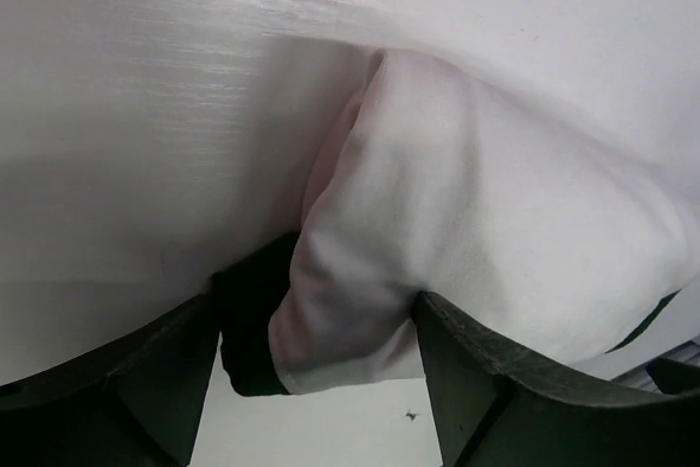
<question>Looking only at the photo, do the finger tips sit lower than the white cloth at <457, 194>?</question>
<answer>Yes.</answer>
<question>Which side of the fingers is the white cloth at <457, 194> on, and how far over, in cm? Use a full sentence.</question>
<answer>Seen from the wrist camera, the white cloth at <457, 194> is offset from the fingertips by 4.1 cm right.</answer>
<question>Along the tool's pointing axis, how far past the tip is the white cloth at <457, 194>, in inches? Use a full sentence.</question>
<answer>Only counting the approach direction, the white cloth at <457, 194> is forward of the fingertip plane by 0.5 in.</answer>
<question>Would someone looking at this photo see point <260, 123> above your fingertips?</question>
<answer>Yes.</answer>
